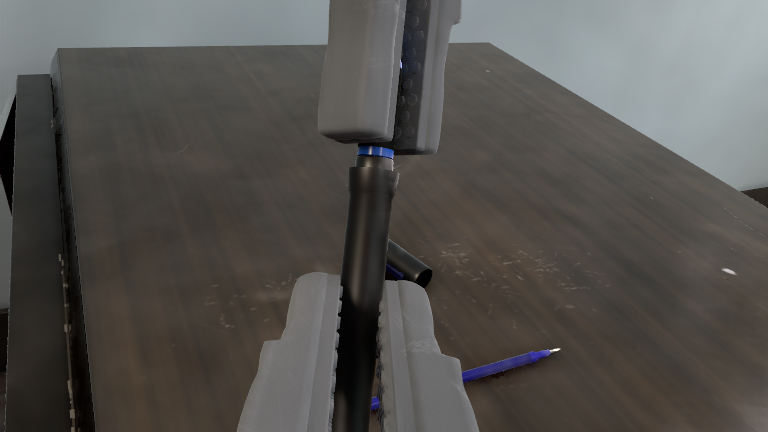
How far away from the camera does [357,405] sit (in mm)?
157

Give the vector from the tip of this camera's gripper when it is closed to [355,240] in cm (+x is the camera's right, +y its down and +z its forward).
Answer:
(-0.1, -1.7, -0.7)

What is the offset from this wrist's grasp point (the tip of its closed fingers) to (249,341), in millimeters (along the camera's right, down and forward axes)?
(-51, 30, 107)

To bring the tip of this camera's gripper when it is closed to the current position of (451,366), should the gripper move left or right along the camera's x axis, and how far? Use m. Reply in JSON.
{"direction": "right", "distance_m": 0.020}

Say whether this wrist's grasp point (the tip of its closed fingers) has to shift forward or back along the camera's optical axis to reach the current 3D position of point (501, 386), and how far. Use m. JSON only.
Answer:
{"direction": "forward", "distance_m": 0.103}

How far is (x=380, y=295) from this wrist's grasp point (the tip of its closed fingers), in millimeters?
8

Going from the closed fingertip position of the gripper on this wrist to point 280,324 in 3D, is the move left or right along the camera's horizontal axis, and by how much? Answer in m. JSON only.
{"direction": "left", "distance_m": 0.040}

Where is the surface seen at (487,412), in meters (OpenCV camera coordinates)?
(0.041, 0.078, 0.256)

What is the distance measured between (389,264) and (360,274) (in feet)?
0.537

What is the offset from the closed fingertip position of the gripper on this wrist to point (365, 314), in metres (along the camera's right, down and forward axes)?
(0.002, 0.001, -0.008)

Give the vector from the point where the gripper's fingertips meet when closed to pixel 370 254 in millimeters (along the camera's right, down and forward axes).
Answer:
(3, -14, -8)

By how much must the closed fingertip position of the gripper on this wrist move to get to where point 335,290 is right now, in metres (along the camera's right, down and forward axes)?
(-0.005, -0.006, -0.013)

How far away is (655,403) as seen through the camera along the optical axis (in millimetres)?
272

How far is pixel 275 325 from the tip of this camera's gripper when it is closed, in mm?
127

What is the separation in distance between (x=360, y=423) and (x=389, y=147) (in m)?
0.069

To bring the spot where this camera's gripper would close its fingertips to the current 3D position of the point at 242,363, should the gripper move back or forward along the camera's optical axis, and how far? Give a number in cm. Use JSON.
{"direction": "forward", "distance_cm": 9.6}

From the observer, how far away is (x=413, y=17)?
16.8 cm

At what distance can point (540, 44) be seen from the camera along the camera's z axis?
0.859 m

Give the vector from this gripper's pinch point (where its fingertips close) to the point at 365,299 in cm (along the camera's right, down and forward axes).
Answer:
(0.2, -0.3, -0.8)
